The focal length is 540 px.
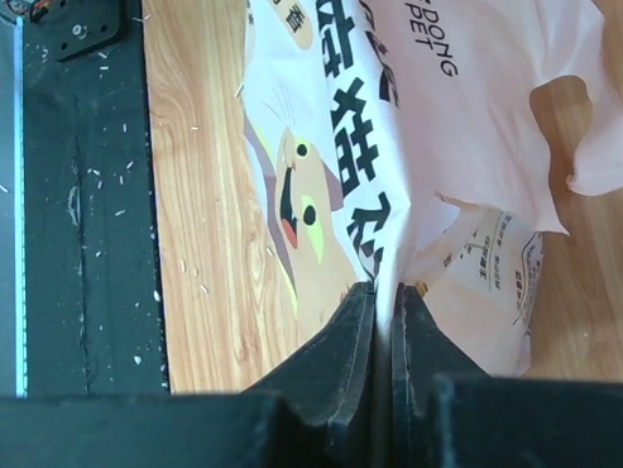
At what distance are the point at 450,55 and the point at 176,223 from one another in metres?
0.262

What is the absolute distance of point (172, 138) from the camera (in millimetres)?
405

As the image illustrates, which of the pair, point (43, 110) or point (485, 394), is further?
point (43, 110)

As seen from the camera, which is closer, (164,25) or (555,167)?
(555,167)

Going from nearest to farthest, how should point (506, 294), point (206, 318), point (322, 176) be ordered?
1. point (322, 176)
2. point (506, 294)
3. point (206, 318)

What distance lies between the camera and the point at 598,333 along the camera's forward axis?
0.257m

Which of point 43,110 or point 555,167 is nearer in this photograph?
point 555,167

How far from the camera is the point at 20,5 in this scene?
1.622ft

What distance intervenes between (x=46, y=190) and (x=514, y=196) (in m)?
0.384

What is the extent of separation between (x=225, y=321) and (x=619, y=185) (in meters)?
0.246

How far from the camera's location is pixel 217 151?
385 mm

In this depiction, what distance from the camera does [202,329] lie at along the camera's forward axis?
0.364 meters

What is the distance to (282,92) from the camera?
19.3 centimetres

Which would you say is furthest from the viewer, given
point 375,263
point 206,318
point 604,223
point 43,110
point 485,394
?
point 43,110

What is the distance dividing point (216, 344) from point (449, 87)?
0.247 metres

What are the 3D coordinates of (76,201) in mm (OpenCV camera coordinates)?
(-173, -24, 429)

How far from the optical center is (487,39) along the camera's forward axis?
0.184 metres

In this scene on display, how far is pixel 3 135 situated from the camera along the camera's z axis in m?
0.478

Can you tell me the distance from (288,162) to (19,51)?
0.394 m

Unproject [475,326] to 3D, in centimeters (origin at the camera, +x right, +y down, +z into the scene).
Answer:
(5.9, 3.4, 19.0)

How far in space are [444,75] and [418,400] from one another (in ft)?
0.402

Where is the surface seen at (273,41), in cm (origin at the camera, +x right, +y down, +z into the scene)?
(-1.3, -6.7, 19.3)

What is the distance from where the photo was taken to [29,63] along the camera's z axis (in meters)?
0.482
